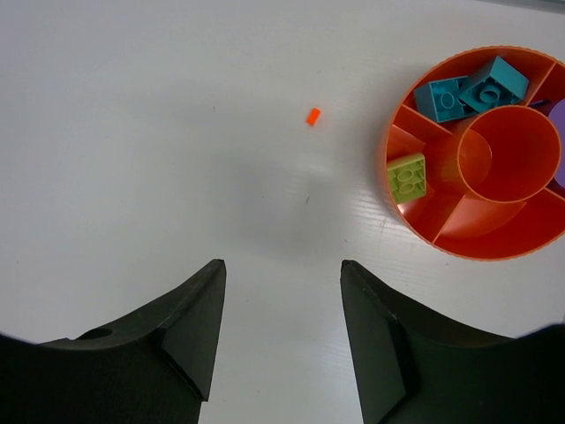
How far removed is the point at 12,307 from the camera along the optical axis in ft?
1.359

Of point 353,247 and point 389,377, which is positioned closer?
point 389,377

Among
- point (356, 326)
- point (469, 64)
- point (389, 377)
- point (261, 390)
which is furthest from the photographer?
point (261, 390)

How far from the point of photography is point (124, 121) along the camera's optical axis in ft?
1.214

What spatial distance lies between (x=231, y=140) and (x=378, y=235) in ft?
0.584

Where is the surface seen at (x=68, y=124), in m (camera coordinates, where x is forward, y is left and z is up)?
(0.378, 0.243, 0.100)

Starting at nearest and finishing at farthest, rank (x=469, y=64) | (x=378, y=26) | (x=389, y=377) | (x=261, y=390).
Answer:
1. (x=389, y=377)
2. (x=469, y=64)
3. (x=378, y=26)
4. (x=261, y=390)

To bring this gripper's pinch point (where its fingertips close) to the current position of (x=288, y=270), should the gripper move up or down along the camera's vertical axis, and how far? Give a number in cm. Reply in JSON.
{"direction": "down", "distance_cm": 3.6}

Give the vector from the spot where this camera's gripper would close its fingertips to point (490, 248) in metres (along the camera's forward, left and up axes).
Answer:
(0.122, -0.161, -0.004)

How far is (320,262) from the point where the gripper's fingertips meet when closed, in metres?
0.216

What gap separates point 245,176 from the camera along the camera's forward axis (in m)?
0.360

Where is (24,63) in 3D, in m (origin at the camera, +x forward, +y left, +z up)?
(0.377, 0.290, 0.168)

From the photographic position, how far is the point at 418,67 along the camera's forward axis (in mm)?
327

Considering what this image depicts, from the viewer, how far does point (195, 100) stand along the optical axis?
35.7 centimetres

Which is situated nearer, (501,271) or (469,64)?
(469,64)

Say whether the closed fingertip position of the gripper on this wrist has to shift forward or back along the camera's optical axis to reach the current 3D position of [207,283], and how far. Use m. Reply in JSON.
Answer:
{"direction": "back", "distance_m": 0.036}

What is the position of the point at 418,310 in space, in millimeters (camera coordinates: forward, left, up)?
(89, -33, -24)

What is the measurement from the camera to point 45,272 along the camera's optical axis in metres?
0.403

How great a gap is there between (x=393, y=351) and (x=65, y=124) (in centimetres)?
42.5

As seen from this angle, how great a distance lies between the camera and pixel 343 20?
33.0 cm

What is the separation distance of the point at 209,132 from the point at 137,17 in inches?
5.55

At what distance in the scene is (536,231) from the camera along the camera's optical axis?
258 mm

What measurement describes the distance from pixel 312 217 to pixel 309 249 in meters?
0.033

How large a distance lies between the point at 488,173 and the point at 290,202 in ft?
0.603

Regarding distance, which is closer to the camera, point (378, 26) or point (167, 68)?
point (378, 26)

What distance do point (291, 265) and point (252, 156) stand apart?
12.0 centimetres

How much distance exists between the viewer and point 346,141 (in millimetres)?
343
